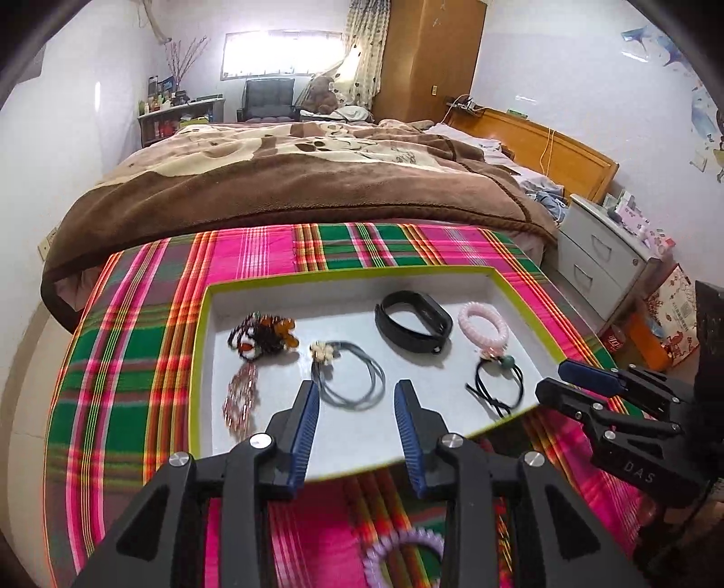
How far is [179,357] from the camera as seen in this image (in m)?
0.183

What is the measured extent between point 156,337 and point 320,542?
19.9 centimetres

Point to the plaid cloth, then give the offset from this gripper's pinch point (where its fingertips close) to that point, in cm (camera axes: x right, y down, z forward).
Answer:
(136, 362), offset (-18.0, 0.2, 3.9)

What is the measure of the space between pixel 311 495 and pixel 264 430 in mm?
50

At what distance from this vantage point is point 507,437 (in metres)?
0.173

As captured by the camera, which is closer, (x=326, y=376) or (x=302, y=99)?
(x=326, y=376)

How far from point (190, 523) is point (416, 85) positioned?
2.428 m

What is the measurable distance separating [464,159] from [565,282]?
2.438 feet

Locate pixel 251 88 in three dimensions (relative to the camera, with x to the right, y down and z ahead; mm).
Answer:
(-977, -2079, 1749)

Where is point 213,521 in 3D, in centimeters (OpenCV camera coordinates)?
(-8.2, 11.5, 10.8)

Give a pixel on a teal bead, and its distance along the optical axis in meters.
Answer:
[498,380], 0.208 meters

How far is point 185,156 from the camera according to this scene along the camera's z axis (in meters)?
0.602

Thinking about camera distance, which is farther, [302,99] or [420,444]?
[302,99]

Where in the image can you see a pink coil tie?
(483, 322)

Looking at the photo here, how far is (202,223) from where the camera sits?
19.95 inches

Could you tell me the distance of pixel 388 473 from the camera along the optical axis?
0.492ft

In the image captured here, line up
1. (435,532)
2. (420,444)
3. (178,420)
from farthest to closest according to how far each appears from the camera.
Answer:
(178,420) → (435,532) → (420,444)

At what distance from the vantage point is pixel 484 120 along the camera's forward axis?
1.503 metres

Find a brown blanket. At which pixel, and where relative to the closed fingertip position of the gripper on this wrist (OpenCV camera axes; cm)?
(294, 191), offset (-15.1, -32.8, 46.1)

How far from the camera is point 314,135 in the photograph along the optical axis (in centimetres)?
108.3

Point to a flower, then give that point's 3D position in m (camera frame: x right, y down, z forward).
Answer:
[351, 375], at (-0.005, 0.042, 0.196)

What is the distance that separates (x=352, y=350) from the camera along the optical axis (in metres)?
0.210

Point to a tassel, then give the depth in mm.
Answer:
[260,337], 189 mm
